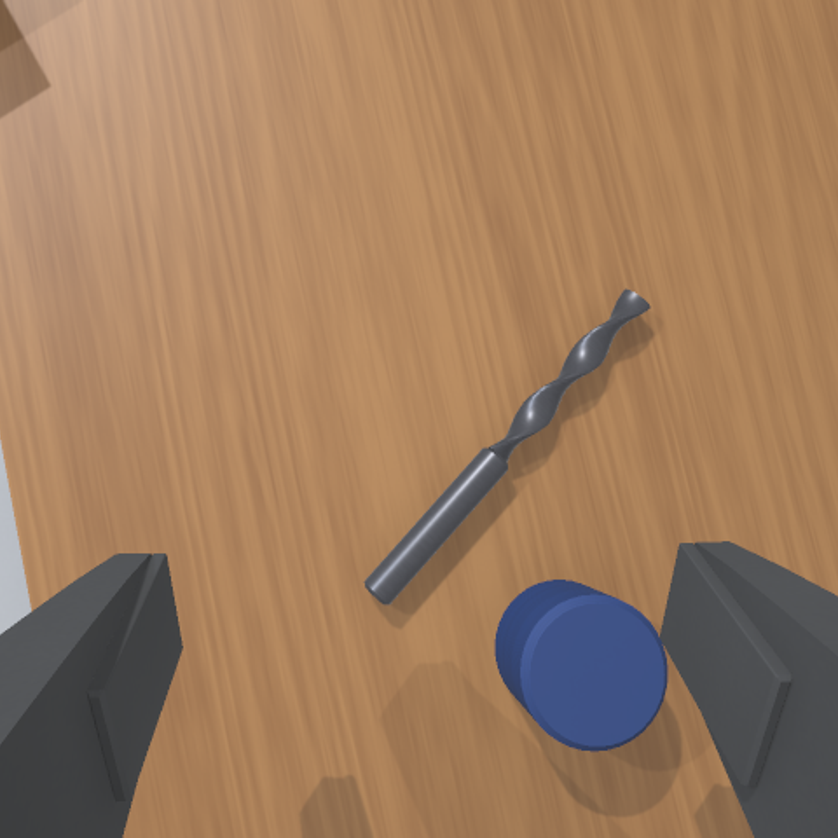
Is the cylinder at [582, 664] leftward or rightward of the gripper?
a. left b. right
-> b
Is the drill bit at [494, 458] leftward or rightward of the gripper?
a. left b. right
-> b
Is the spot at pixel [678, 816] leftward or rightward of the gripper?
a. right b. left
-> a
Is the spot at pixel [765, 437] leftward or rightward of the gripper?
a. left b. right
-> b
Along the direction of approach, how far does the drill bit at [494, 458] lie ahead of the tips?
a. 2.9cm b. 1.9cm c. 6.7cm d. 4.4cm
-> d
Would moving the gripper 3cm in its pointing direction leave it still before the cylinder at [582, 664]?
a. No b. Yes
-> a
